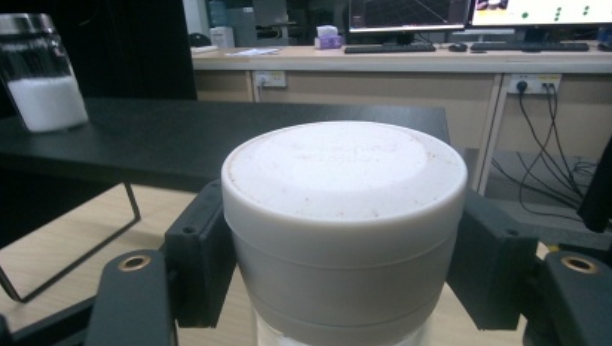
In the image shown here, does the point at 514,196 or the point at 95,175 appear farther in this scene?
the point at 514,196

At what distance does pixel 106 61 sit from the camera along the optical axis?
1352mm

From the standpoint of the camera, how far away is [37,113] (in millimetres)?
292

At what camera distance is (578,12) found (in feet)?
4.364

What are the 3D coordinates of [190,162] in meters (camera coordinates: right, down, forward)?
(-0.080, -0.007, 0.224)

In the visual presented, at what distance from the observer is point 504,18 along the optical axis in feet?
4.721

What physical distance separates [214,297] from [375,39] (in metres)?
1.814

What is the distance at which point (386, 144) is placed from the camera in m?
0.078

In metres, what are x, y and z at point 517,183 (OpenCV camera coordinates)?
(1.140, 0.056, 1.735)

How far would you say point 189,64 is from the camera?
1362 millimetres

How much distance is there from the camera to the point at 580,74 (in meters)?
1.184

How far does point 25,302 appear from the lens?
399 mm

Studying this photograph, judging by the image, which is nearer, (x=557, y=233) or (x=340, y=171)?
(x=340, y=171)

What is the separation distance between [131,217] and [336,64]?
1124 millimetres

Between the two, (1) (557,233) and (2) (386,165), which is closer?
(2) (386,165)

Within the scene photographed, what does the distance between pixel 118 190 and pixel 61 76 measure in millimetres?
415

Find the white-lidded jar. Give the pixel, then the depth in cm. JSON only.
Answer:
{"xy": [345, 213], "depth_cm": 5.4}

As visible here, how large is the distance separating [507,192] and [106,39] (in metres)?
2.008
